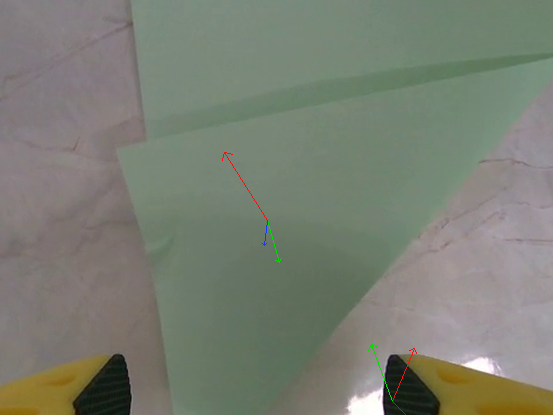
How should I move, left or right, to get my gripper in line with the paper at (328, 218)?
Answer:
Should be right.
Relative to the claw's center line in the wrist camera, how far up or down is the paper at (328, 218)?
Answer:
Should be 0.4 in up.
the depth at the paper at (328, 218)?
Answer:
5.2 in.
